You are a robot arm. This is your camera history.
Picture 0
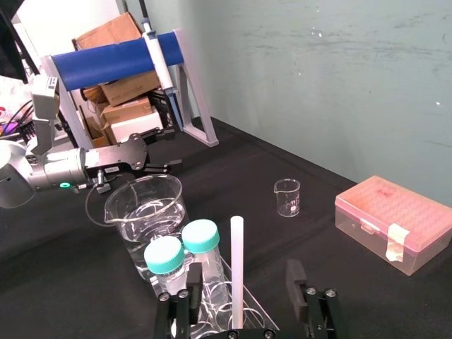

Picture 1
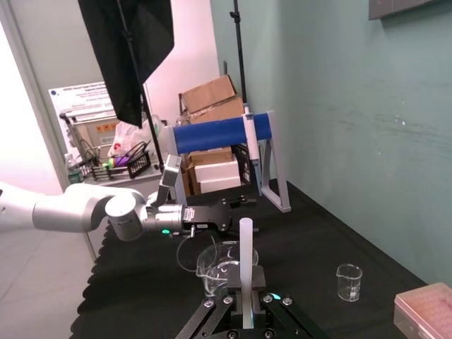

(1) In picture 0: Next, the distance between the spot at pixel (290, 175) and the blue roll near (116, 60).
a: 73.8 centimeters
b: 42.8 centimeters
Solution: b
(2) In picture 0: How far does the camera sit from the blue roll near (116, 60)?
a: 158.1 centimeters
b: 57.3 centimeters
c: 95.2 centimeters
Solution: b
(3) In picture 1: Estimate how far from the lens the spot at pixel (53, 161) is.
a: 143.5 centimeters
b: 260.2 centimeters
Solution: b
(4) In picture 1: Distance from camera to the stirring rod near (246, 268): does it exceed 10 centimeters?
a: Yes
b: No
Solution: a
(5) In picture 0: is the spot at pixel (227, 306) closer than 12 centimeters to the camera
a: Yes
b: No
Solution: b
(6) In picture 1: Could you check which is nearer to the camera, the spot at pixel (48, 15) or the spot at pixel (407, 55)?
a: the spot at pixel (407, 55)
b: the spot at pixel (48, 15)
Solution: a
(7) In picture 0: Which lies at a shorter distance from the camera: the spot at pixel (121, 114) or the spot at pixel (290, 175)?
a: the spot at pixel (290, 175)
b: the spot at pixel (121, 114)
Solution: a
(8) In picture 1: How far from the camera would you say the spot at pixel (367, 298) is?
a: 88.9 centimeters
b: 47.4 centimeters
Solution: b
